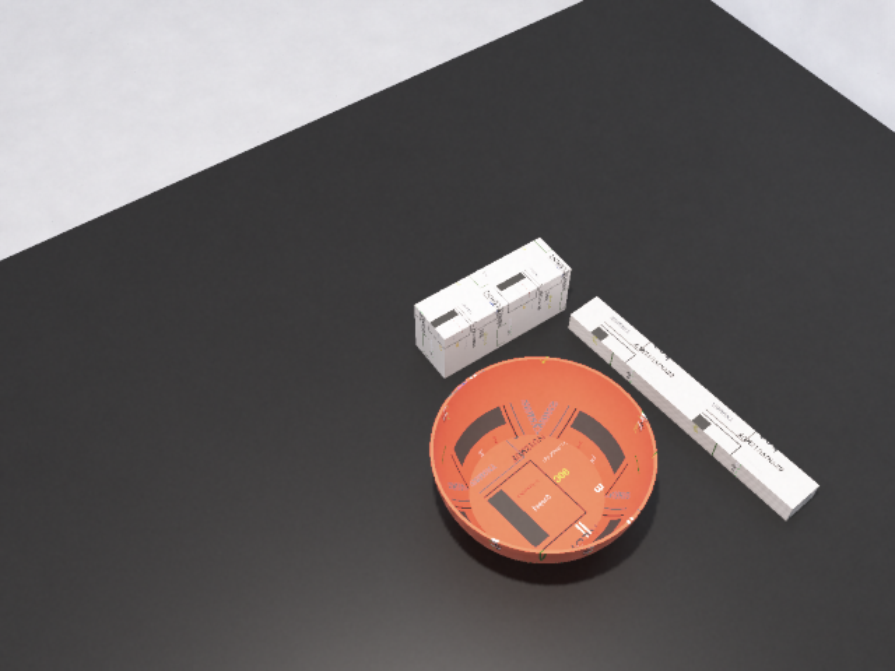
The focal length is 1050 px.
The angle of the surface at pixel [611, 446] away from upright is 29 degrees.
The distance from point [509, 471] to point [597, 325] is 5.7 inches.
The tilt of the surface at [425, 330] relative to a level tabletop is 89 degrees.
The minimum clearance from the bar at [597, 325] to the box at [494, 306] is 0.6 inches.
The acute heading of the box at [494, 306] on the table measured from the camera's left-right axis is 35 degrees.
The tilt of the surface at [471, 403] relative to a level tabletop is 72 degrees.
